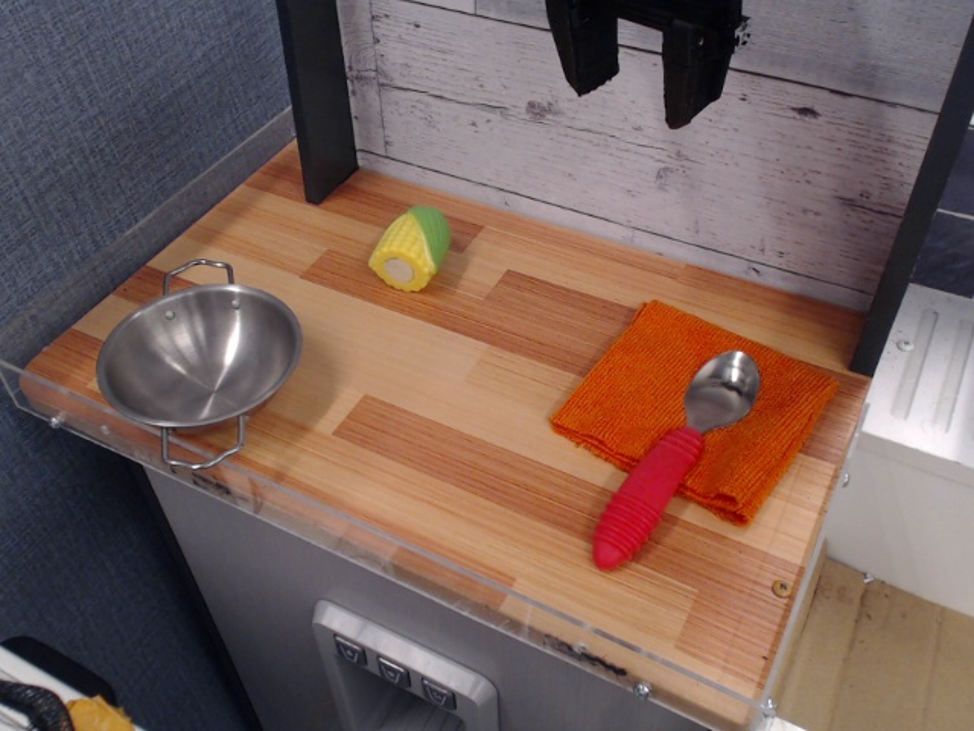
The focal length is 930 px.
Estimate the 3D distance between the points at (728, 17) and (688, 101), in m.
0.04
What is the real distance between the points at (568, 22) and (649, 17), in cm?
3.8
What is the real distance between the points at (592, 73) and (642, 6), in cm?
5.3
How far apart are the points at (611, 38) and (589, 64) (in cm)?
1.6
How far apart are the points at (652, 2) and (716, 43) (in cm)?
3.4
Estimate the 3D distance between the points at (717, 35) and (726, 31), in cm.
0.5
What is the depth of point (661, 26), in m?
0.37
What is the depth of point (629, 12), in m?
0.38
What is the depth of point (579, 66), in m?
0.41
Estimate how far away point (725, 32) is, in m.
0.35
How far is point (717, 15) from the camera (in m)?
0.35
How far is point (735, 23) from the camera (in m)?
0.35
